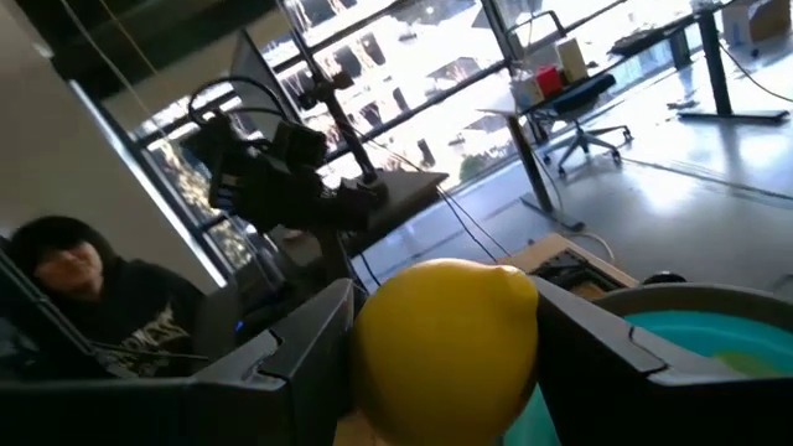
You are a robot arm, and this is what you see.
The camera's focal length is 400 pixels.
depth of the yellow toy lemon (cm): 7.9
